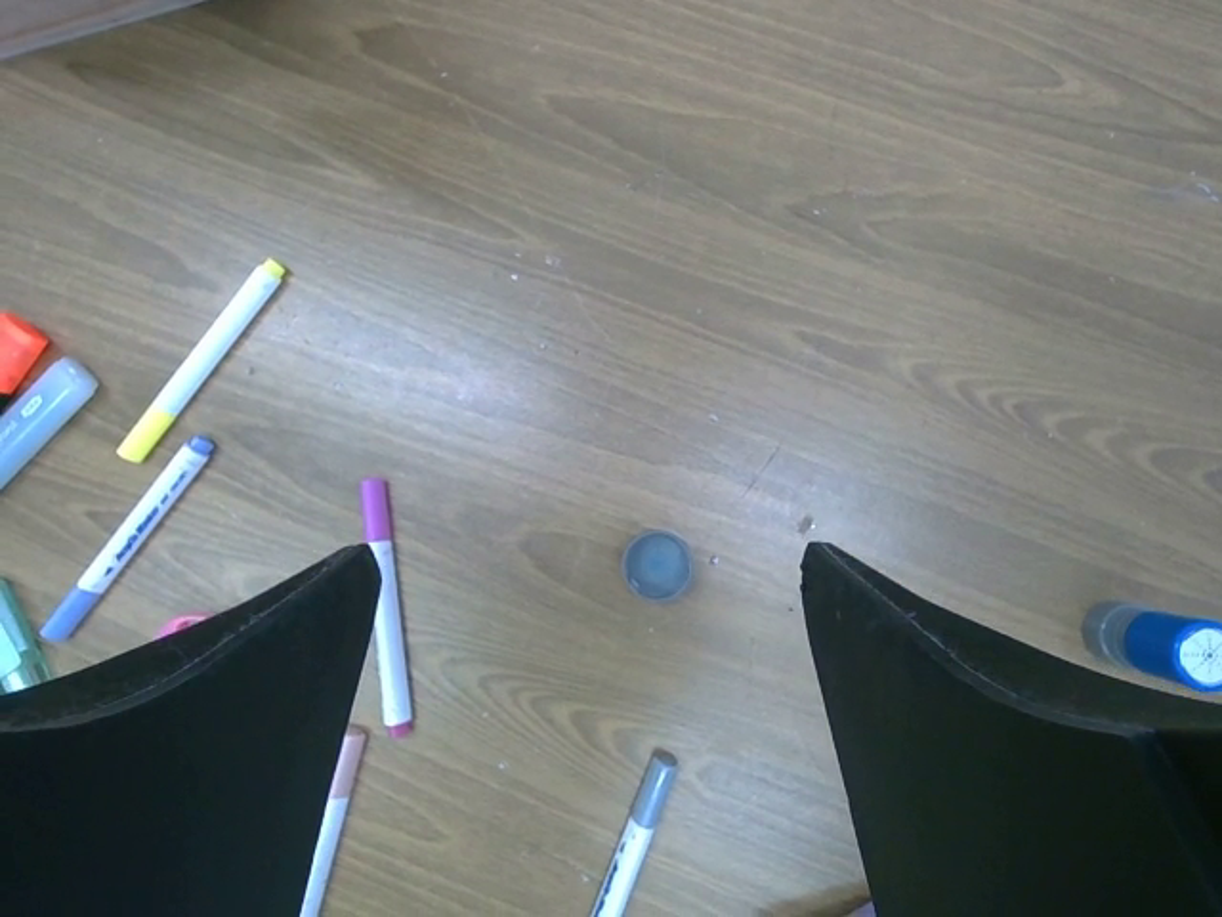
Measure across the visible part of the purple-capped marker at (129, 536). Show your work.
Physical size ≈ 12.3 cm
Edge pixels: (50, 638), (206, 438)
Size in the image = sqrt((206 - 50)^2 + (638 - 438)^2) = 254 px
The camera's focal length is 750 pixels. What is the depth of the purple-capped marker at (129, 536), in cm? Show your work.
Distance = focal length * physical size / size in the image = 750 * 12.3 / 254 = 36.3 cm
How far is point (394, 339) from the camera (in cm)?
37.3
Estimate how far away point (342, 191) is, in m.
0.381
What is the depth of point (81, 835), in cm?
6.8
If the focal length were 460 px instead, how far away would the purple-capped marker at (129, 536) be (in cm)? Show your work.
Distance = focal length * physical size / size in the image = 460 * 12.3 / 254 = 22.3 cm
